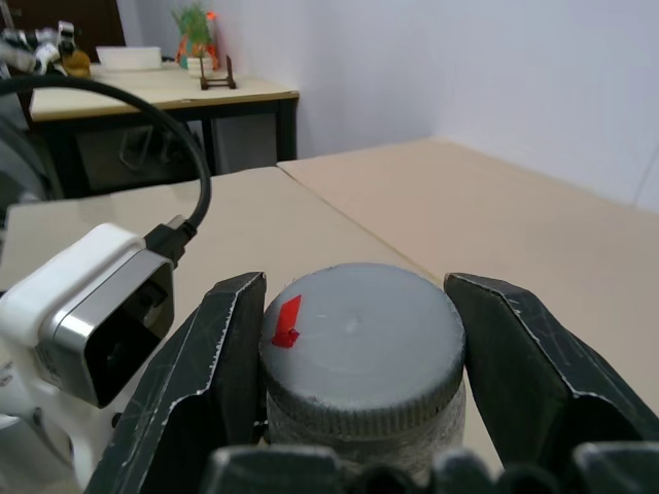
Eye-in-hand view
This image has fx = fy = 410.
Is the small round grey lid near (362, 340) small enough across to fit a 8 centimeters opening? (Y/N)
Y
